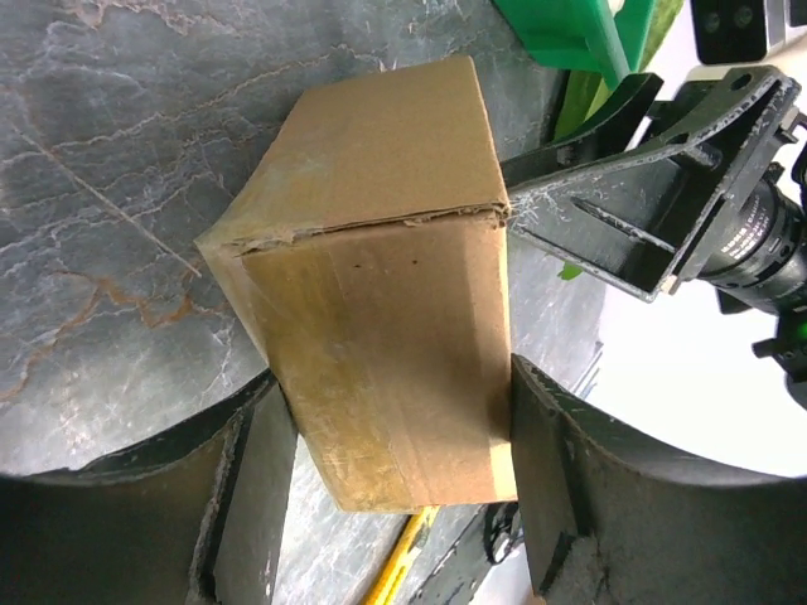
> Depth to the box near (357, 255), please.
Somewhere near 9.8 cm.
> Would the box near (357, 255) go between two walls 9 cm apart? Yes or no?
yes
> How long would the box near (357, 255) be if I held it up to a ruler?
My estimate is 14.2 cm.
